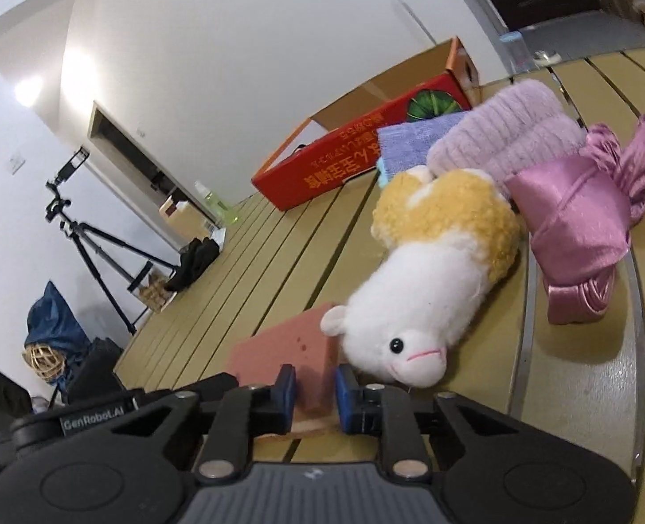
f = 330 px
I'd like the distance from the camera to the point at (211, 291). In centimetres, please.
48.5 centimeters
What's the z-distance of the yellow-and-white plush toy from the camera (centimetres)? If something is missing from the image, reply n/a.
13.2 centimeters
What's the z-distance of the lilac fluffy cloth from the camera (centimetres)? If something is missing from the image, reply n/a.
14.8 centimeters
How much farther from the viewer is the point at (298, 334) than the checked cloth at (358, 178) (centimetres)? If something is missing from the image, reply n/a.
n/a
